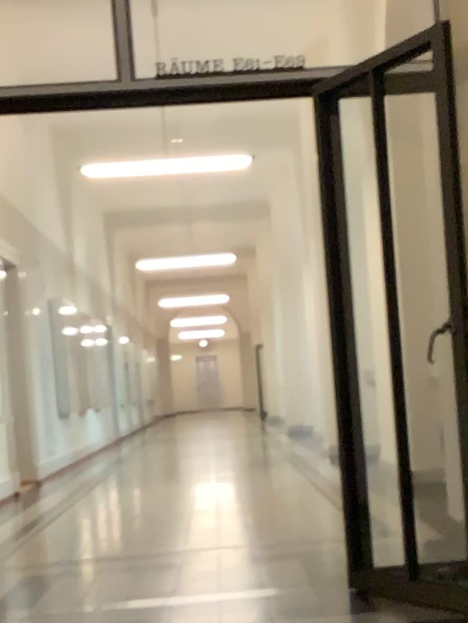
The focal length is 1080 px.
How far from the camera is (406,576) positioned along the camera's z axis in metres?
4.16

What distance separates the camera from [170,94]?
466cm

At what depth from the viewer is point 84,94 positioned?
15.3 feet

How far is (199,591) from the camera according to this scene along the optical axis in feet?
14.4

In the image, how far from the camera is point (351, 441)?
454 cm

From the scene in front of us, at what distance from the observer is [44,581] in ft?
15.7

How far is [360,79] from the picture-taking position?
4.36 meters
